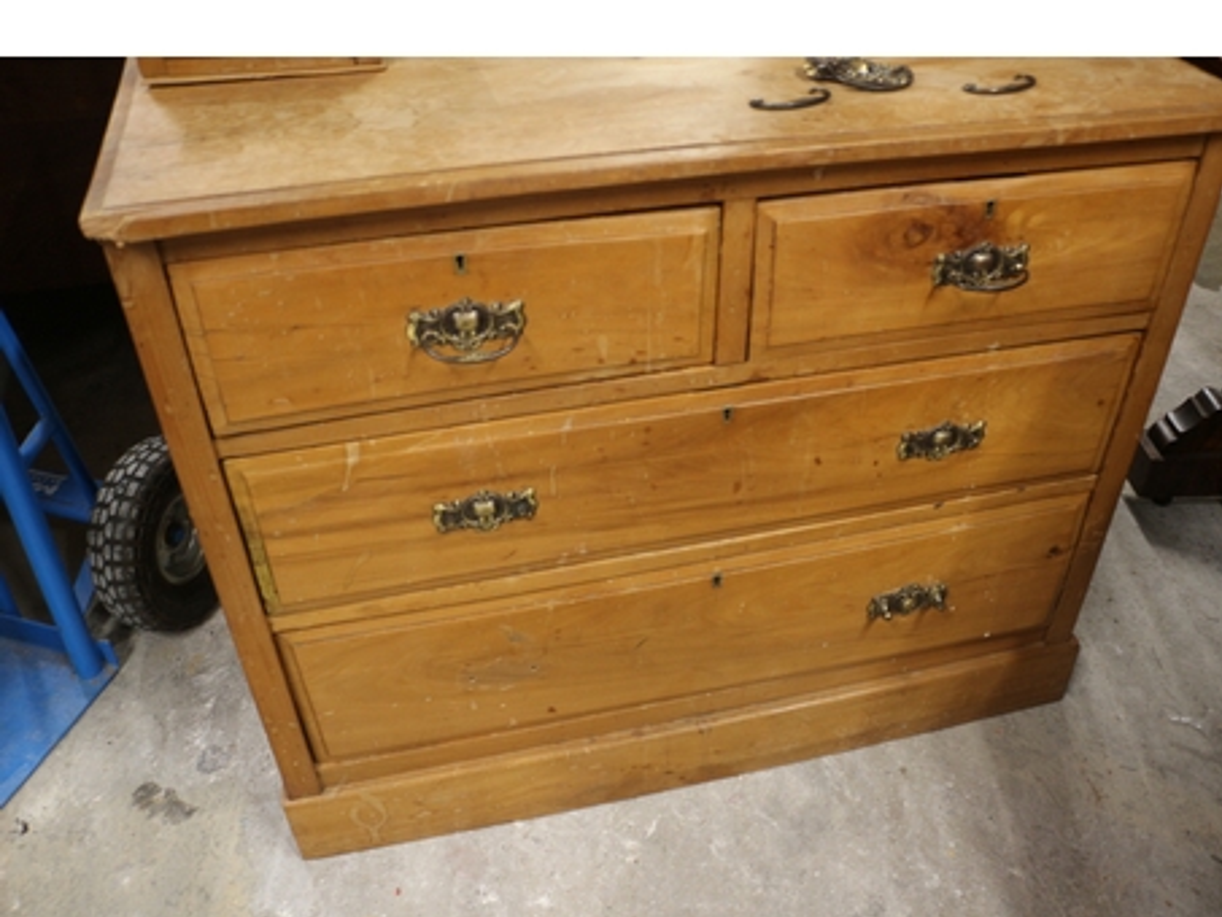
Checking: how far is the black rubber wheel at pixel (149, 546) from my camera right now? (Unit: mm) 2091mm
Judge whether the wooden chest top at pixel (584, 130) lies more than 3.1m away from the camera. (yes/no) no
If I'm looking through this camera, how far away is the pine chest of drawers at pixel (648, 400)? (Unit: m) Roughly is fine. 1.67m
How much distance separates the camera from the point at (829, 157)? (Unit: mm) 1547mm
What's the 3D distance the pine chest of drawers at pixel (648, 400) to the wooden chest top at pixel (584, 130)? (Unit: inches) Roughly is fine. 11in
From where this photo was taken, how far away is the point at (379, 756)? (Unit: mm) 1882mm
